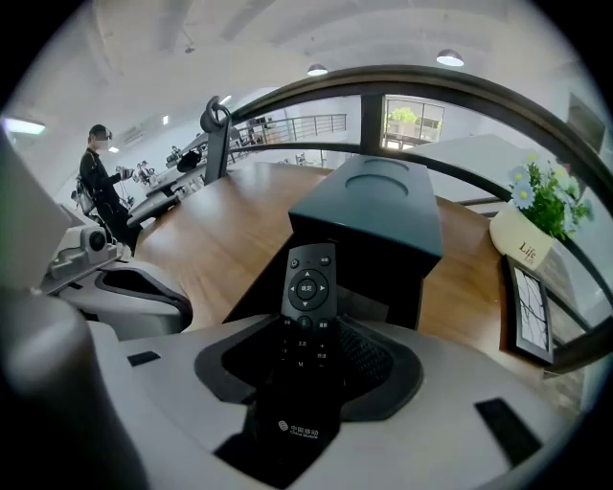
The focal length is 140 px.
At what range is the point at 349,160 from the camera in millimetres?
246

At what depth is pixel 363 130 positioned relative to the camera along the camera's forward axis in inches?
13.15

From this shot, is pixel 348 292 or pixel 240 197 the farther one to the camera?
pixel 240 197

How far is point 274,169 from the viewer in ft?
1.557

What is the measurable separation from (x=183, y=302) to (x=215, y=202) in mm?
372

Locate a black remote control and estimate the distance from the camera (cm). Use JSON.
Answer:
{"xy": [307, 287], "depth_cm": 10.5}

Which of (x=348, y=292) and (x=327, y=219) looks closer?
(x=327, y=219)

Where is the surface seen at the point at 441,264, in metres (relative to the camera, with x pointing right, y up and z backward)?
(0.179, -0.026, -0.154)

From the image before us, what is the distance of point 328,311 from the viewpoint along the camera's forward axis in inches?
3.80

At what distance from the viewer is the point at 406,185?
16.2 cm

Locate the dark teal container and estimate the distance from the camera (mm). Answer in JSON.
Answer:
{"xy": [374, 214], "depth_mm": 128}

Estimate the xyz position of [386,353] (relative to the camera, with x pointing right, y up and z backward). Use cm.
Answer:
(3.4, -4.7, -5.0)

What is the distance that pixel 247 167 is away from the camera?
559 mm

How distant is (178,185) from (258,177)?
100.5 cm

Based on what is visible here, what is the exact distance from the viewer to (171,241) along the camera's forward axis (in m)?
0.272

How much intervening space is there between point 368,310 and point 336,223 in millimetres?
114

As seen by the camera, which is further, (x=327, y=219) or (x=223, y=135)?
(x=223, y=135)

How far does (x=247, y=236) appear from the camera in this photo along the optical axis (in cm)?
24.0

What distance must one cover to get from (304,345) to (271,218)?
223 millimetres
